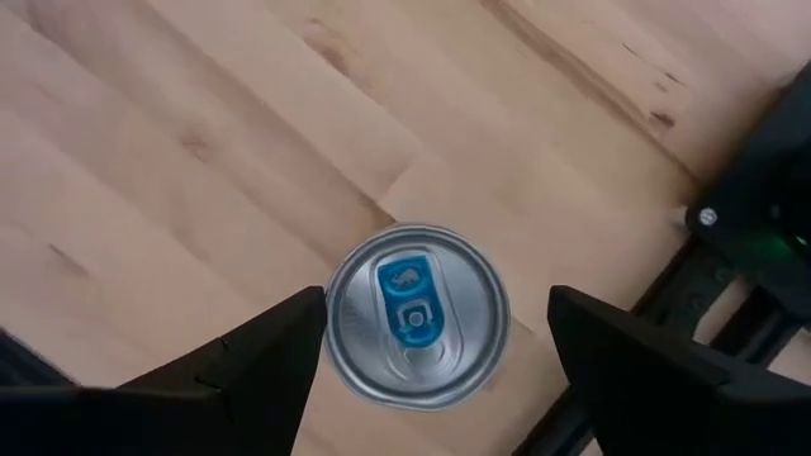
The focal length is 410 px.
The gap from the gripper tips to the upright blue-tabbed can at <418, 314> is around 0.7 centimeters.
